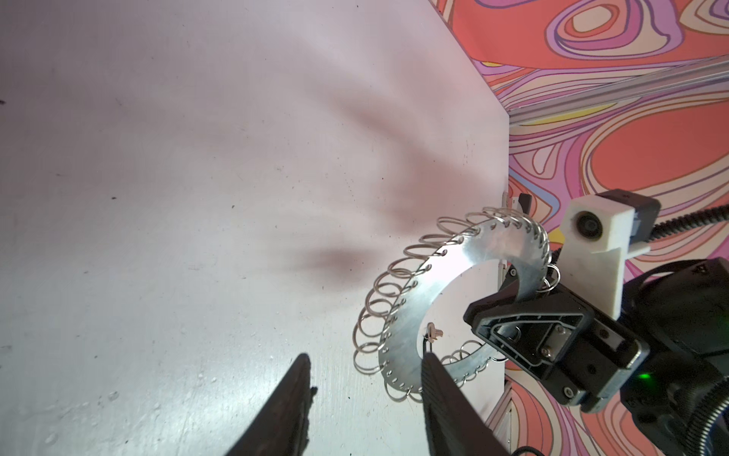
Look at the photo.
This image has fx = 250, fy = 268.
| farther from viewpoint the surface at column 520, row 428 vs the surface at column 547, row 47 | the surface at column 520, row 428 |
| the surface at column 248, row 368 camera range | 7.1 inches |
| the surface at column 291, row 55 observed depth | 8.1 inches |
| depth to the surface at column 216, row 185 | 6.5 inches |
| est. distance the surface at column 216, row 185 to the surface at column 291, row 55 | 4.6 inches |
